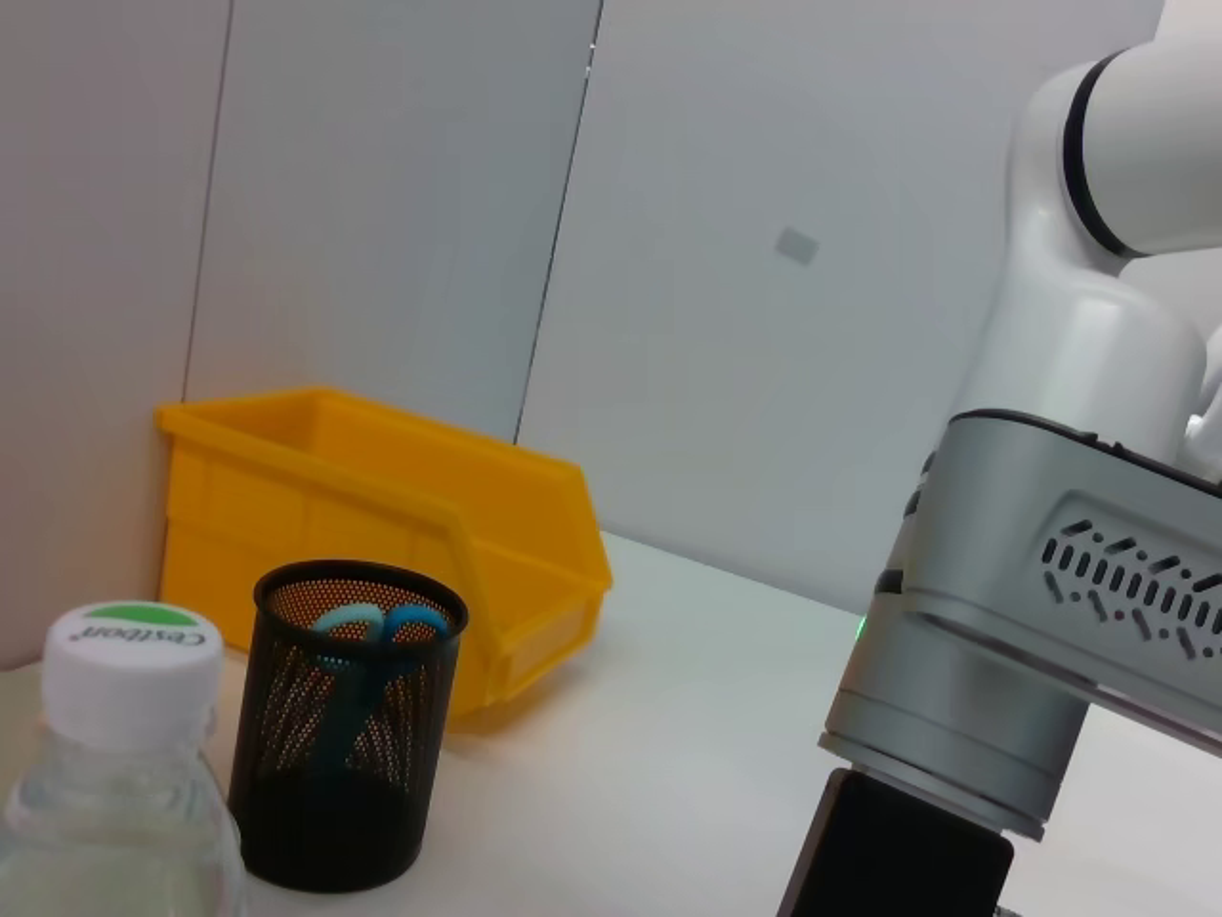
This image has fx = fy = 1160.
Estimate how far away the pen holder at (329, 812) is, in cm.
43.9
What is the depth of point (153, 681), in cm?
21.4
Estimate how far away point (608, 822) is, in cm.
53.3
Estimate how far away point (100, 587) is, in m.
0.598
